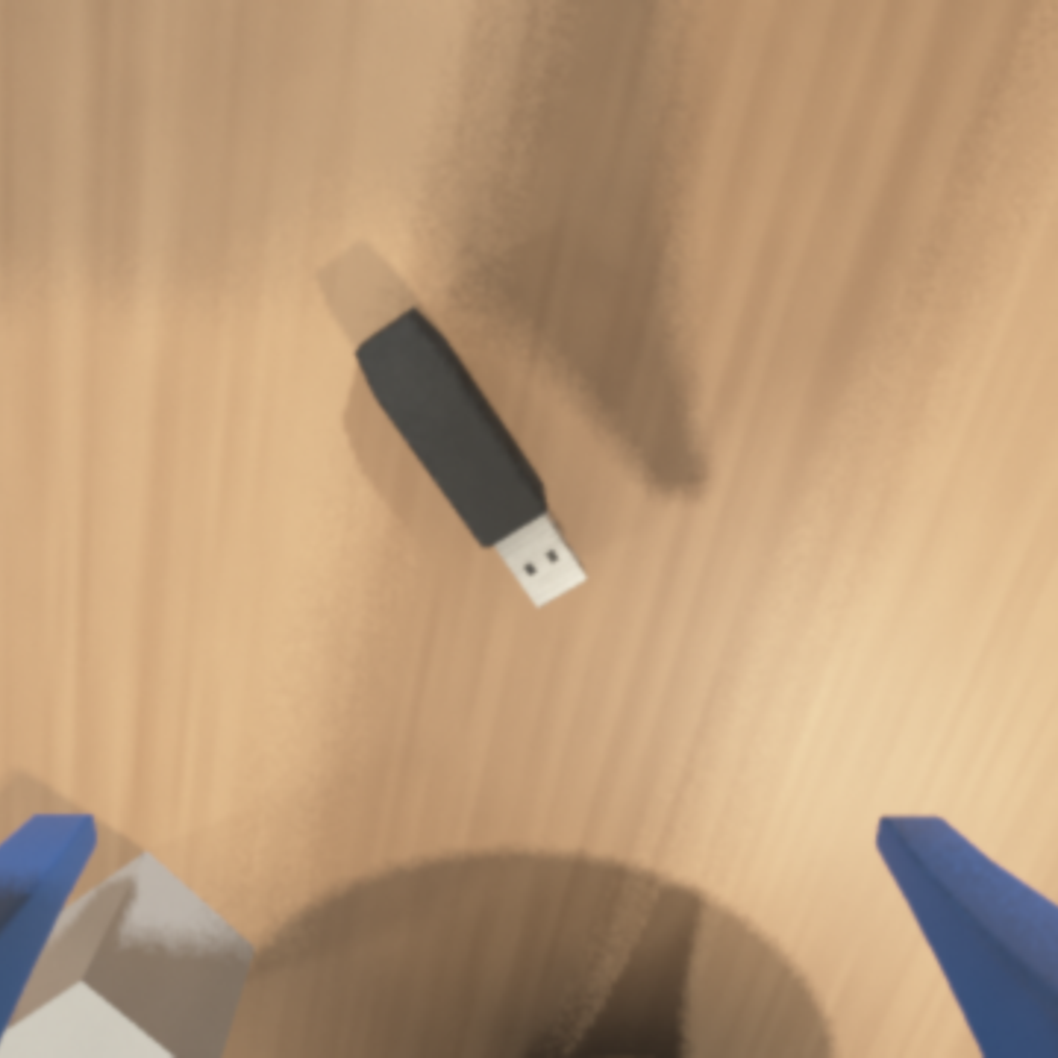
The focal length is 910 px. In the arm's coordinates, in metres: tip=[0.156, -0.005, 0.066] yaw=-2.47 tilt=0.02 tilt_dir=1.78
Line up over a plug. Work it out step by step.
Plug: at (468, 451)
Spot straight below the gripper: (483, 656)
Error right in the picture ≈ -0.002 m
Error up in the picture ≈ 0.036 m
Picture right, in the arm's axes = (cos(yaw), sin(yaw)) = (cos(-2.47), sin(-2.47)) = (-0.783, -0.622)
Picture up, in the arm's axes = (-sin(yaw), cos(yaw)) = (0.622, -0.783)
Move = error right × picture right + error up × picture up = -0.002 × (-0.783, -0.622) + 0.036 × (0.622, -0.783) = (0.024, -0.027) m
New position = tip + move = (0.156, -0.005) + (0.024, -0.027) = (0.180, -0.032) m
Distance to move = √(0.024² + (-0.027)²) = 0.036 m
Already lined up (within 0.02 m)? 0.036 ≥ 0.02, so no
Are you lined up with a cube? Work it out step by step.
Cube: at (133, 974)
Spot straight below the gripper: (483, 656)
Error right in the picture ≈ -0.053 m
Error up in the picture ≈ -0.044 m
Picture right, in the arm's axes = (cos(yaw), sin(yaw)) = (cos(-2.47), sin(-2.47)) = (-0.783, -0.622)
Picture up, in the arm's axes = (-sin(yaw), cos(yaw)) = (0.622, -0.783)
Move = error right × picture right + error up × picture up = -0.053 × (-0.783, -0.622) + (-0.044) × (0.622, -0.783) = (0.014, 0.067) m
New position = tip + move = (0.156, -0.005) + (0.014, 0.067) = (0.170, 0.062) m
Distance to move = √(0.014² + 0.067²) = 0.068 m
Lined up (within 0.02 m)? 0.068 ≥ 0.02, so no
